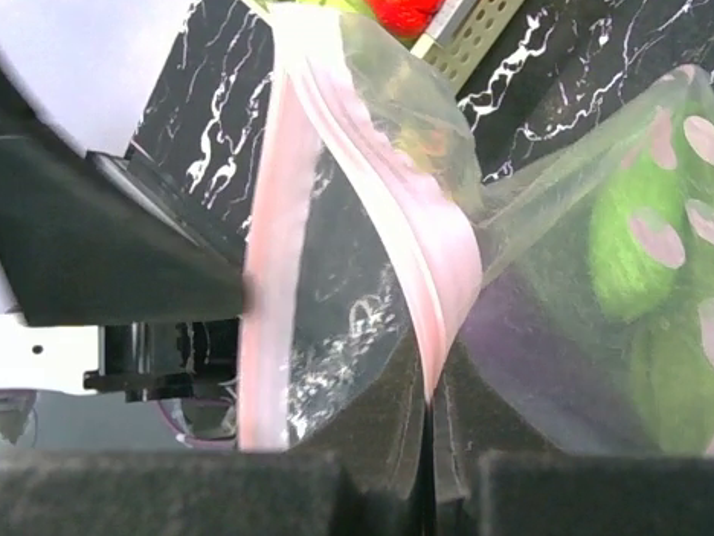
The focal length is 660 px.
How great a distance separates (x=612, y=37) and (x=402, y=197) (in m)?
0.383

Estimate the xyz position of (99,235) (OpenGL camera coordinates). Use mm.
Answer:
(-72, 9, -199)

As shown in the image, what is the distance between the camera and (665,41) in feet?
1.329

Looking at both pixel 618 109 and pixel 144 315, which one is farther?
pixel 618 109

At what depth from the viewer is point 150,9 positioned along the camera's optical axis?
0.729 m

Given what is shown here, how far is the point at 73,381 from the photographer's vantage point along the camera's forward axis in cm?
47.4

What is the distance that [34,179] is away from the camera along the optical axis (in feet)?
0.635

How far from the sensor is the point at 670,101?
0.394m

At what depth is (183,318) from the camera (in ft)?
0.687

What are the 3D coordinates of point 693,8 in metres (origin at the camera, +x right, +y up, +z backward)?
(0.216, 0.167, -0.396)

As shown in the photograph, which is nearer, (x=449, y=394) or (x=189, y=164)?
(x=449, y=394)

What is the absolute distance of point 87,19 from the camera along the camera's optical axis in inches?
27.43

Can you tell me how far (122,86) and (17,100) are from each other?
1.964 ft

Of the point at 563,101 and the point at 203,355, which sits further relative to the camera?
the point at 203,355

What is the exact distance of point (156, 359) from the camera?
49.6 centimetres

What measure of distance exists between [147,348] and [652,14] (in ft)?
1.374

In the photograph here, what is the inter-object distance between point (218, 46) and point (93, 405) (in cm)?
40.0

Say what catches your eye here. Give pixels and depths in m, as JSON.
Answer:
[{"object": "pink zipper", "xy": [409, 217], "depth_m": 0.111}]
